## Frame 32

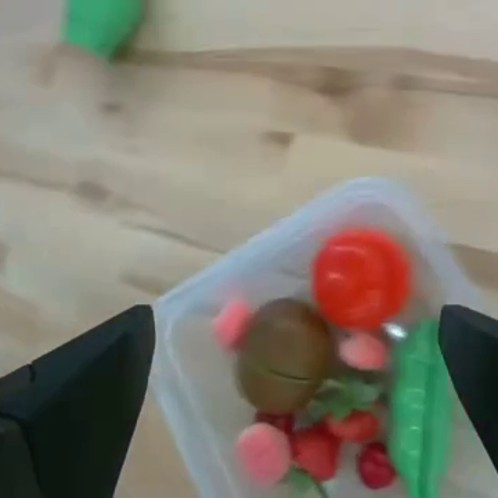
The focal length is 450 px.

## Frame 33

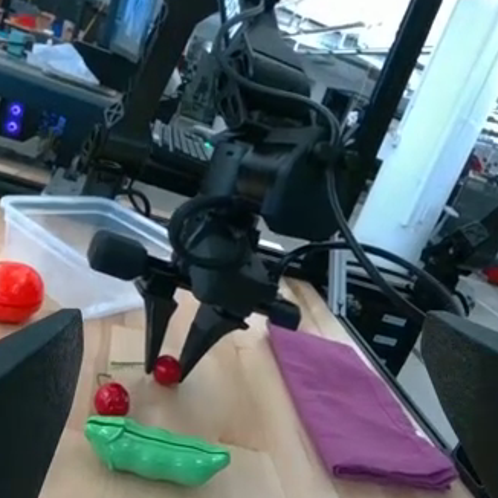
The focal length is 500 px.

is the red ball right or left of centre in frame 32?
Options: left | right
right

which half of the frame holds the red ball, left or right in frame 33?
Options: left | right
left

